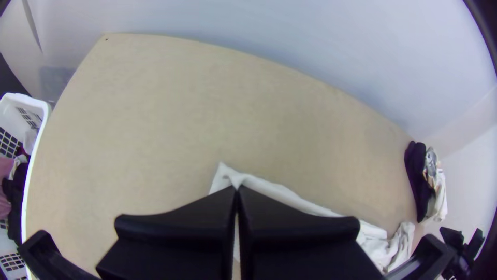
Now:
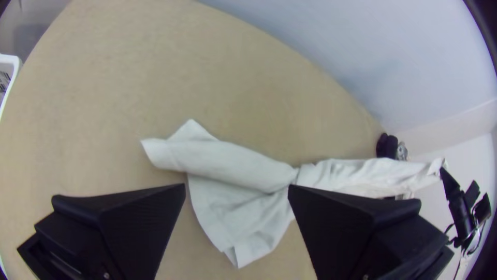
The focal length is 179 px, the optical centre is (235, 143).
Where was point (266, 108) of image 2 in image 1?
[280, 138]
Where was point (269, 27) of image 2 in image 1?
[279, 55]
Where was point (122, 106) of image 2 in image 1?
[147, 148]
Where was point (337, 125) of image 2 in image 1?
[358, 143]
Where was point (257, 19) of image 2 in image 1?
[265, 49]
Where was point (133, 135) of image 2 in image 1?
[158, 172]
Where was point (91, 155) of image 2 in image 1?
[123, 189]
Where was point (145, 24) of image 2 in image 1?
[161, 71]
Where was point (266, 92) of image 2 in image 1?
[280, 122]
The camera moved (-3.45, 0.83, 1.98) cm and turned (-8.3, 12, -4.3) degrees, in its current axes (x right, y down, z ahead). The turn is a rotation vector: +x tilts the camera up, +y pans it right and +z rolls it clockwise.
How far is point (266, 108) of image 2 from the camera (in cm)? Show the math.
Match in image 1: (280, 138)
Lens distortion: small
Without the rotation = (280, 138) rotated by (8.3, -12, 4.3) degrees = (243, 114)
Shift in x = 243 - 266 = -23 px
Pixels from centre = 243 - 235 = 8 px
Depth = (focal length * move right - pixels from centre * move ahead) / shift = (179 * (-3.45) - 8 * 1.98) / (-23) = (-617.55 - 15.84) / (-23) = -633.39 / (-23) = 27.5 cm
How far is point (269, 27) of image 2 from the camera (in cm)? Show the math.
Match in image 1: (279, 55)
Lens distortion: too large to triangulate
Depth by eye ≈ 34.4 cm
